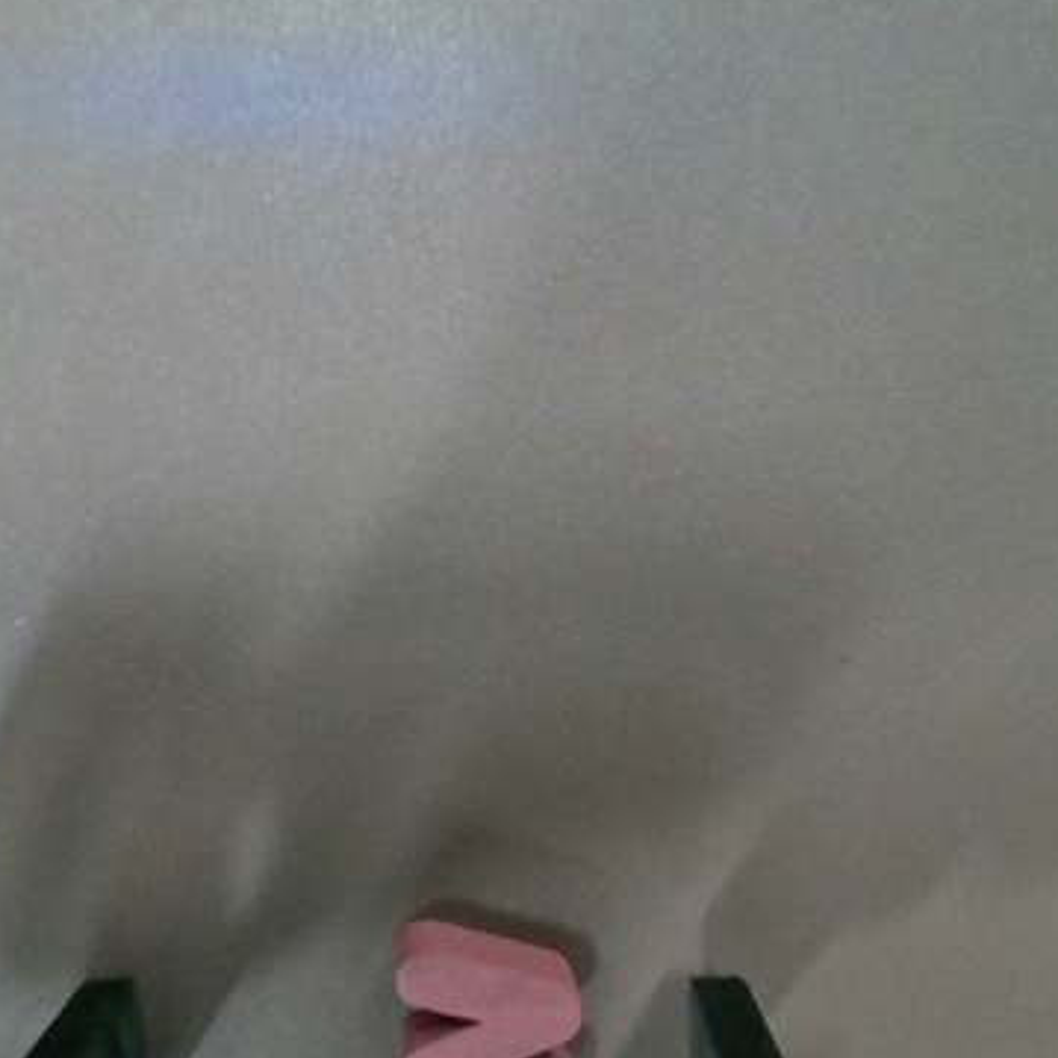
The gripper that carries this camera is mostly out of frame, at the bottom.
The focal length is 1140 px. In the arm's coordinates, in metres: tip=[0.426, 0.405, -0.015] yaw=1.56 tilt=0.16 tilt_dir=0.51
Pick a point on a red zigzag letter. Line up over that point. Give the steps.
Red zigzag letter: at (490, 1053)
Going straight down, the gripper lands at: (417, 1012)
Error right in the image ≈ 0.010 m
Error up in the image ≈ 0.005 m (as if seen from straight overhead; perspective puts the point's pixel below the landing spot)
Image right, in the arm's axes = (cos(yaw), sin(yaw)) = (cos(1.56), sin(1.56)) = (0.011, 1.000)
Image up, in the arm's axes = (-sin(yaw), cos(yaw)) = (-1.000, 0.011)
Move = error right × image right + error up × image up = 0.010 × (0.011, 1.000) + 0.005 × (-1.000, 0.011) = (-0.005, 0.010) m
New position = tip + move = (0.426, 0.405) + (-0.005, 0.010) = (0.421, 0.415) m
Length of the move = √((-0.005)² + 0.010²) = 0.011 m
Lined up before the move (within 0.02 m)? 0.011 < 0.02, so yes
